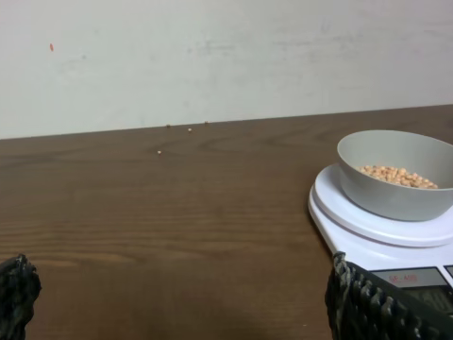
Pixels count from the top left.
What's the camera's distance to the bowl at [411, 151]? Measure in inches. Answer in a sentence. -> That's 13.3 inches.
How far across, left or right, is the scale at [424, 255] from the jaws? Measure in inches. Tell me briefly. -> Roughly 8.4 inches right for the scale.
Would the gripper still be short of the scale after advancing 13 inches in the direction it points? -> no
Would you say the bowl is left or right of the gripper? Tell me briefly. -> Right, I think.
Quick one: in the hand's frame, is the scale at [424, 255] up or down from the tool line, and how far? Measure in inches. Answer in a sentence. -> The gripper should go 4.5 inches down.
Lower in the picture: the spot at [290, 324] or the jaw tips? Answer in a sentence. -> The spot at [290, 324] is lower in the picture.
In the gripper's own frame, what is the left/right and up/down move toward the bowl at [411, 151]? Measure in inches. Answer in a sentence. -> It's 9.9 inches right and 2.2 inches down in the gripper's frame.
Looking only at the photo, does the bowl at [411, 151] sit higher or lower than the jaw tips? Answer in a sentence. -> The bowl at [411, 151] is higher in the photo.
